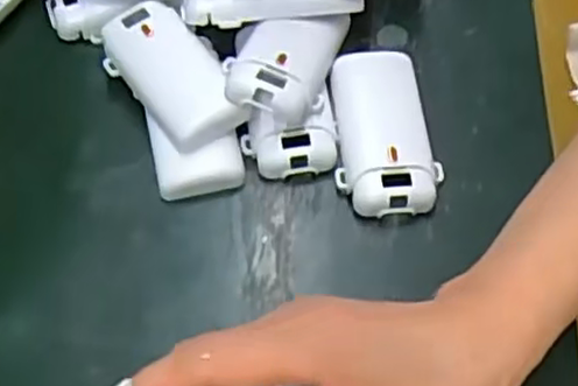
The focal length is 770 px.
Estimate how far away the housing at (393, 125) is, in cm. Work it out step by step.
Endpoints: (380, 51), (392, 217)
Physical size ≈ 8.4 cm
Size in the image = √((392 - 380)² + (217 - 51)²) = 166 px
Depth = focal length × physical size / size in the image = 770 × 8.4 / 166 = 39.0 cm
